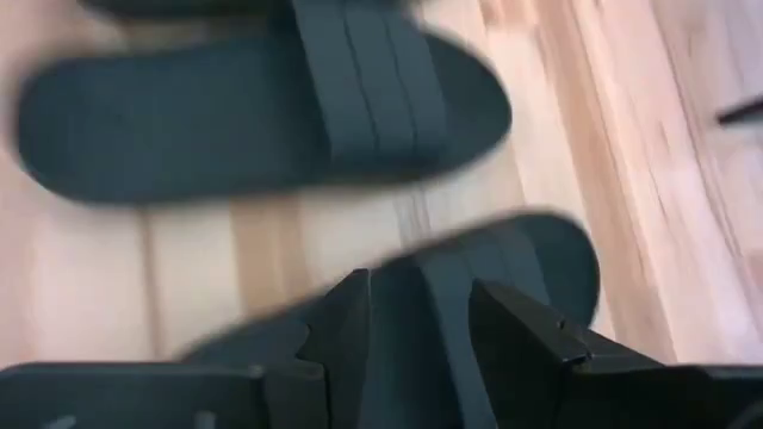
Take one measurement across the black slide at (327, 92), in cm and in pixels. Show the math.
True size ≈ 23.3 cm
Opposite edges: (18, 119), (495, 78)
Apparent size = √((495 - 18)² + (119 - 78)²) = 479 px
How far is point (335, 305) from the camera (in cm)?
8.0
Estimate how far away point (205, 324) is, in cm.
19.4
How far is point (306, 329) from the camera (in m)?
0.07
